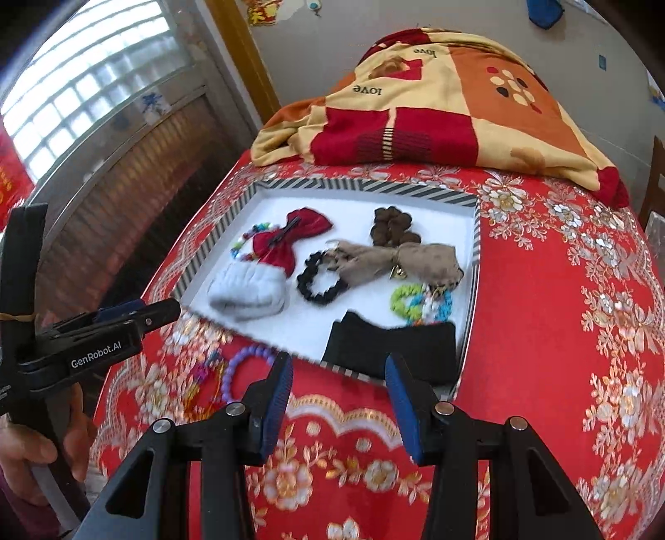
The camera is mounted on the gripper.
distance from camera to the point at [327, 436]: 193 millimetres
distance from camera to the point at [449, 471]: 50 millimetres
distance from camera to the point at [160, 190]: 451 millimetres
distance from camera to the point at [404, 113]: 339 millimetres
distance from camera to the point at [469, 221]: 270 millimetres
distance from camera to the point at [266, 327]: 262 millimetres
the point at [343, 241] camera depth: 243 millimetres
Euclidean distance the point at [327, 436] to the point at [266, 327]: 127 millimetres
